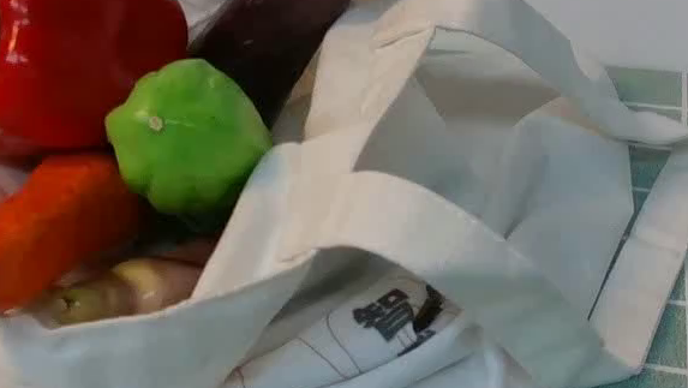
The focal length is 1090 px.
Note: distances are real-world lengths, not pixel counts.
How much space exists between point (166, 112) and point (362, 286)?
0.078 meters

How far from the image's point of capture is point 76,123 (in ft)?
1.123

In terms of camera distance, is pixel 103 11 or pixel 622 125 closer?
pixel 103 11

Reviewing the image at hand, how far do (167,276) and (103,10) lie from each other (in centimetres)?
9.0

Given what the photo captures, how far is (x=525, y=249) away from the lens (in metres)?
0.393

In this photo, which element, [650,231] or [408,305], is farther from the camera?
[650,231]

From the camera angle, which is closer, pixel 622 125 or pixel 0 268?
pixel 0 268

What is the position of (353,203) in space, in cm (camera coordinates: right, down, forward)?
(0.3, 0.3, 29.8)

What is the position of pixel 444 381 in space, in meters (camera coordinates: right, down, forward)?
(0.030, 0.057, 0.326)

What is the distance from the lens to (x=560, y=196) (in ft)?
1.377

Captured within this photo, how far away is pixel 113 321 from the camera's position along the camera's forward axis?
29.0 centimetres

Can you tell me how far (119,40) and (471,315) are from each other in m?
0.143

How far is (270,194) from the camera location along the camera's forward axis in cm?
31.4

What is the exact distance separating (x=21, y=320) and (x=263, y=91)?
0.418ft

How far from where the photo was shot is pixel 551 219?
16.10 inches

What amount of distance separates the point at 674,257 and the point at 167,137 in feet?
0.647

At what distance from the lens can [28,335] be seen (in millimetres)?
297

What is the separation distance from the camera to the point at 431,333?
31.4 cm

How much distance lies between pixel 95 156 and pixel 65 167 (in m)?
0.011

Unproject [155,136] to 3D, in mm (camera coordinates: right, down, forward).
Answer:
(-55, -17, 328)

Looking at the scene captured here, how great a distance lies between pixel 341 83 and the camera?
355mm
